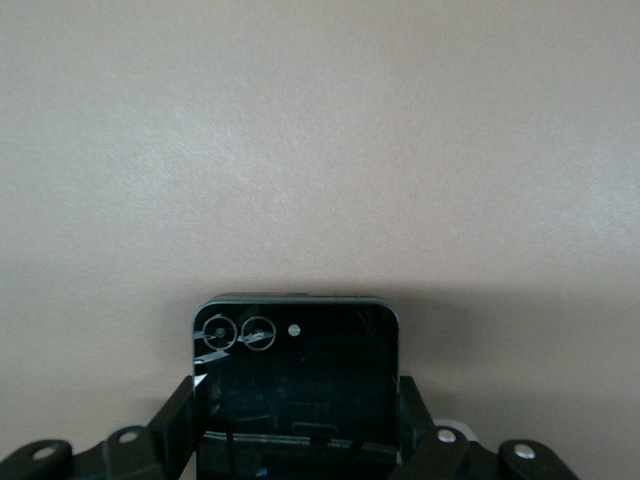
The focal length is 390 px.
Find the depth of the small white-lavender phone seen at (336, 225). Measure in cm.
No small white-lavender phone visible

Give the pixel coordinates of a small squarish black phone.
(297, 385)

